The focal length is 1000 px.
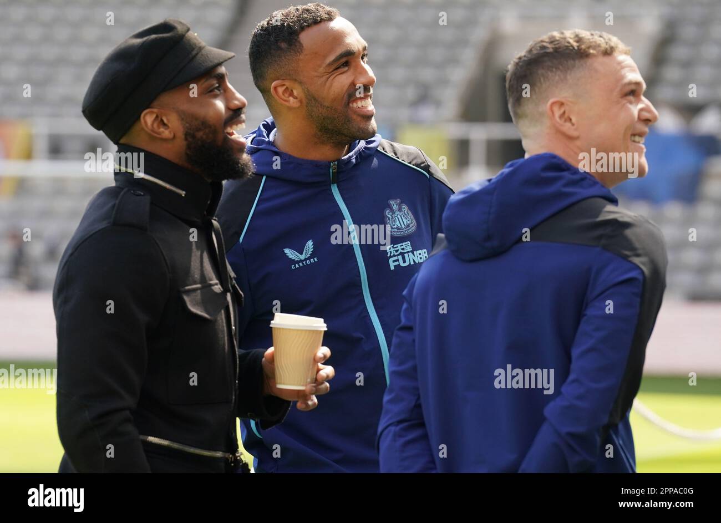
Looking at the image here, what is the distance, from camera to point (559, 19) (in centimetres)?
1745

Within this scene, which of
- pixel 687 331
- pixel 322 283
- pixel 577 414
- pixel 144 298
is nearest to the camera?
pixel 577 414

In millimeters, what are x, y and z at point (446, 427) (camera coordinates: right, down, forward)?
(189, 364, 2199)

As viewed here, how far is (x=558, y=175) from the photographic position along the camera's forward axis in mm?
2057

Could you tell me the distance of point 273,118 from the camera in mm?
3369

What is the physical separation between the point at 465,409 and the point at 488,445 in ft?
0.30

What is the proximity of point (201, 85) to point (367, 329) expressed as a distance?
914mm

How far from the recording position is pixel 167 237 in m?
2.40

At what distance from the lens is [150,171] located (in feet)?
8.26

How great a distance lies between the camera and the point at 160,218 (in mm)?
2438

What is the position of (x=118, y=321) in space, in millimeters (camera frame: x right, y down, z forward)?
(-538, 135, 2230)

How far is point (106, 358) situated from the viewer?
2205mm

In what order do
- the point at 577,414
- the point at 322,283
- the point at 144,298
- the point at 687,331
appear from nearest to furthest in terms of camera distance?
the point at 577,414 → the point at 144,298 → the point at 322,283 → the point at 687,331

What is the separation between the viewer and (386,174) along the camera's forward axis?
128 inches

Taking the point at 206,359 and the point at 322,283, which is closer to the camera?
the point at 206,359

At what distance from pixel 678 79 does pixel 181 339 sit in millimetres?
16623

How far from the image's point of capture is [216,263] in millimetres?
2574

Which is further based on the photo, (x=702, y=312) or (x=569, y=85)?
(x=702, y=312)

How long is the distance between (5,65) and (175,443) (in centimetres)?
1898

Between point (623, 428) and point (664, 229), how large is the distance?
13518 mm

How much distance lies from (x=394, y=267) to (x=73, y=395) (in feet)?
3.98

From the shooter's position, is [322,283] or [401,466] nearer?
[401,466]

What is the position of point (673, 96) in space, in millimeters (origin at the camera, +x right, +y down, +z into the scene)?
(5312, -2800, 17031)
